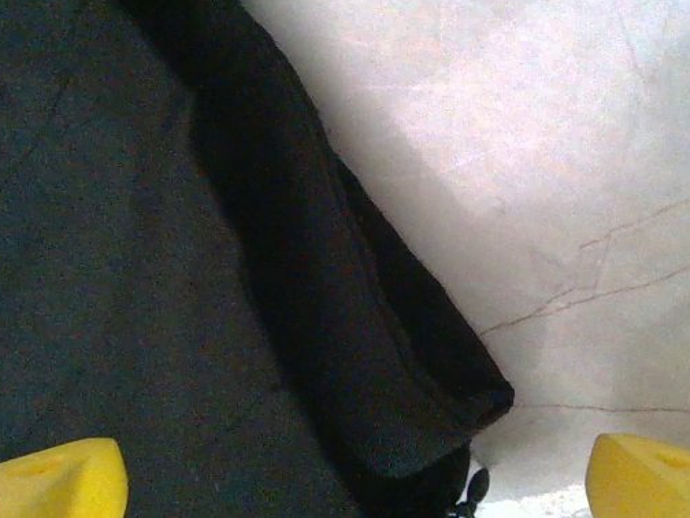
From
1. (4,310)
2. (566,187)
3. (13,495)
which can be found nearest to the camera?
(13,495)

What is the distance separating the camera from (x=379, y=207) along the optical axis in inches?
4.58

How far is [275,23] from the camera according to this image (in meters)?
0.120

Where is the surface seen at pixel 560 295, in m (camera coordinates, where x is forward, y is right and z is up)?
(0.100, 0.040, -0.007)

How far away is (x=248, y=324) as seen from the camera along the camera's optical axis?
12.4cm

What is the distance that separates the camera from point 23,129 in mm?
153

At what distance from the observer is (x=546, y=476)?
110mm

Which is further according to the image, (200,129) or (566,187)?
(200,129)

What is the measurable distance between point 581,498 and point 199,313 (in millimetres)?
92

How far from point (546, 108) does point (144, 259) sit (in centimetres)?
10.3

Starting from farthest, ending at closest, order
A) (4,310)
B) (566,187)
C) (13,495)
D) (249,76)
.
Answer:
1. (4,310)
2. (249,76)
3. (566,187)
4. (13,495)

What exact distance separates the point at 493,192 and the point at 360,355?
4.2cm

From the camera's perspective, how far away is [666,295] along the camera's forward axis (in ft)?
0.296

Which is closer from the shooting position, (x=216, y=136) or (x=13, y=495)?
(x=13, y=495)

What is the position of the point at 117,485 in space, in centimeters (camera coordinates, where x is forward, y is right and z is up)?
(9.2, -4.0, -3.9)

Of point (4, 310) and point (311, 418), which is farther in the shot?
point (4, 310)

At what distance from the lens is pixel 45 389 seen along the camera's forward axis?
0.616 ft

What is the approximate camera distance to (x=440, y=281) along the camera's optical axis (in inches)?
4.43

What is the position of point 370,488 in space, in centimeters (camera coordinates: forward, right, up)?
(12.0, 0.6, -5.1)

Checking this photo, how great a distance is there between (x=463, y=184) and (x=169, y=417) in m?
0.100

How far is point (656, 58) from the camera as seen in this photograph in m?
0.083

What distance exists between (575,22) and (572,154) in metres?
0.021

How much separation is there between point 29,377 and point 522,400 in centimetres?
17.0
